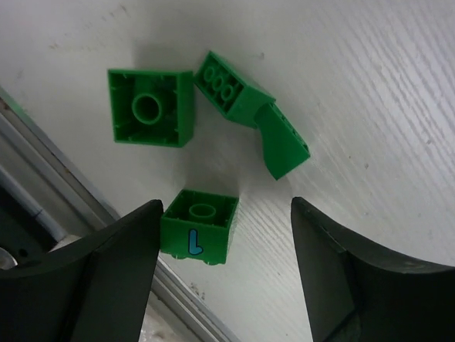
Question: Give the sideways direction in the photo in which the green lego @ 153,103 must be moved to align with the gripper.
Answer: Right.

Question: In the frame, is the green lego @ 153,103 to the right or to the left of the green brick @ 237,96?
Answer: Left.

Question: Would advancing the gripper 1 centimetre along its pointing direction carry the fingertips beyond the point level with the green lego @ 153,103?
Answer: No.

